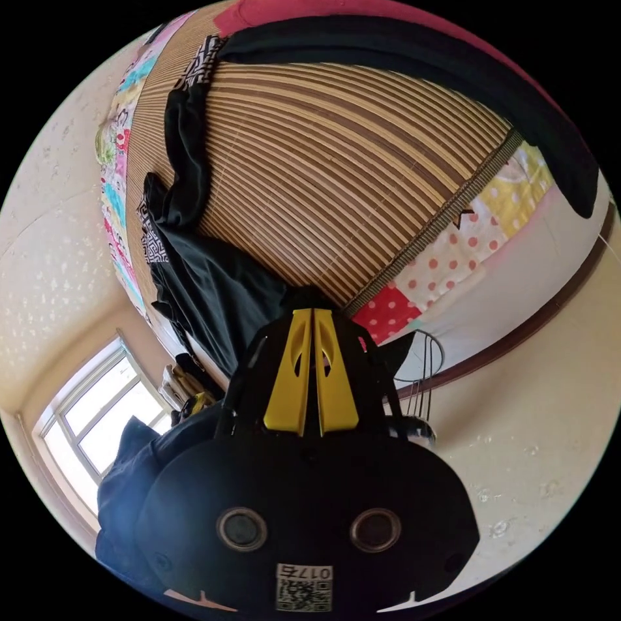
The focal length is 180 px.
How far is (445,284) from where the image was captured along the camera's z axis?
18.4cm

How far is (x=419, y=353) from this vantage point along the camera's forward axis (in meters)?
0.998

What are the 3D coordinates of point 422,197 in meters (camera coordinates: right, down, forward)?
(0.110, -0.112, 0.142)

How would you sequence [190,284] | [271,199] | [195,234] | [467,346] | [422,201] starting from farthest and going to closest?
[467,346] → [190,284] → [195,234] → [271,199] → [422,201]

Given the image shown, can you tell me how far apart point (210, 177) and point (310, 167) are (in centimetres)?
18.3

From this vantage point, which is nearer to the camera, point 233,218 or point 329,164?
point 329,164

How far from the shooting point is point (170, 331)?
0.825 metres

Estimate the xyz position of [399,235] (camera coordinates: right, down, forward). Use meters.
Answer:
(0.095, -0.080, 0.173)

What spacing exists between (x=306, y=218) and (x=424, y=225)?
0.432 ft

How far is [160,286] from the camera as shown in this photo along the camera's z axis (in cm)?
53.9

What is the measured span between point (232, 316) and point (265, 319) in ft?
0.344

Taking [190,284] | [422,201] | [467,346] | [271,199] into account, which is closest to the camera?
[422,201]

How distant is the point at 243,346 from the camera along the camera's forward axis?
39.1 centimetres

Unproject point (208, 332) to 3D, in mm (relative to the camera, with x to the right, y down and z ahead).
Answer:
(-310, 64, 501)

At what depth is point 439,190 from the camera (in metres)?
0.129

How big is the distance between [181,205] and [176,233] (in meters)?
0.058

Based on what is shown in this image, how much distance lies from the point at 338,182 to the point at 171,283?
567 mm

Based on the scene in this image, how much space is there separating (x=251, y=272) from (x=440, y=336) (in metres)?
1.008

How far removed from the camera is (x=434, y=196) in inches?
5.34

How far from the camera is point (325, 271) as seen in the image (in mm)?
230

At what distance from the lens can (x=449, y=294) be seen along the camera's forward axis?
19.3 centimetres

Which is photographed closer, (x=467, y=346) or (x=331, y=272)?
(x=331, y=272)

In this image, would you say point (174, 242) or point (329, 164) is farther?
point (174, 242)
